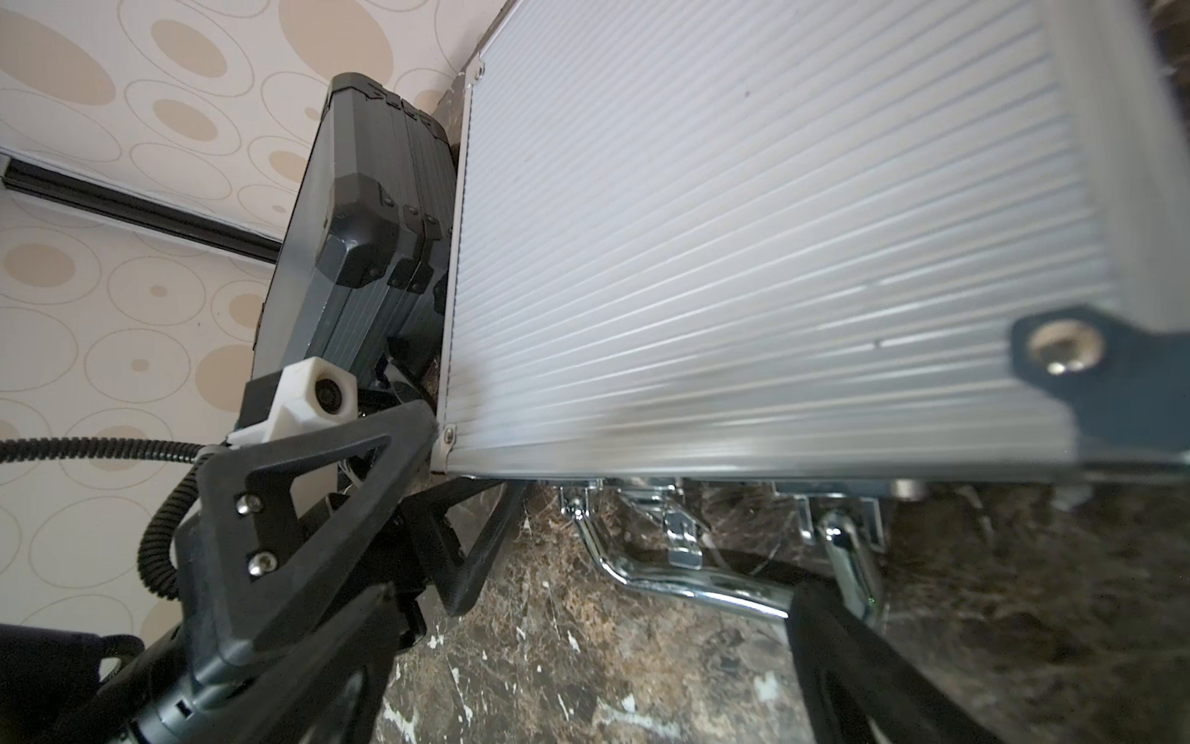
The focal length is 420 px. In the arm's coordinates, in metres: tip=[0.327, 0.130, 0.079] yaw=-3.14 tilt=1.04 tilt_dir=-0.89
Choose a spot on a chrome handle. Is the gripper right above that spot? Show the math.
Chrome handle: at (675, 588)
Spot straight below the gripper: (738, 573)
Error right in the picture ≈ -0.023 m
Error up in the picture ≈ -0.007 m
Picture right, in the arm's axes = (cos(yaw), sin(yaw)) = (cos(-3.14), sin(-3.14)) = (-1.000, -0.002)
Picture up, in the arm's axes = (-sin(yaw), cos(yaw)) = (0.002, -1.000)
Move = error right × picture right + error up × picture up = -0.023 × (-1.000, -0.002) + (-0.007) × (0.002, -1.000) = (0.023, 0.007) m
Target = tip + move = (0.327, 0.130) + (0.023, 0.007) = (0.350, 0.137) m
Distance to move = √(0.023² + 0.007²) = 0.024 m
Lined up (within 0.02 m)? 0.024 ≥ 0.02, so no
